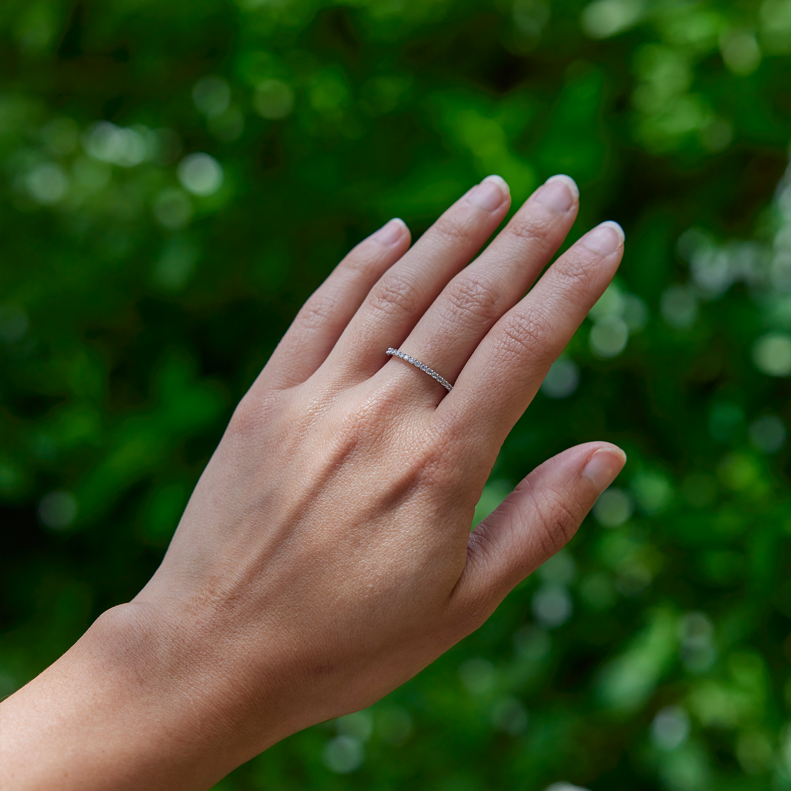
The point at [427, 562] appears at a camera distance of 10.2 inches.
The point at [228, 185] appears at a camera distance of 14.4 inches.
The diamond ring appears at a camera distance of 10.9 inches.
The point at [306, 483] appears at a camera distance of 10.8 inches.
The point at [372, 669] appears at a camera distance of 10.4 inches.
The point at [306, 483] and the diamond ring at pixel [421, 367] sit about 1.6 inches from each other.
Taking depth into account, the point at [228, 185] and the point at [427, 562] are 6.5 inches apart.
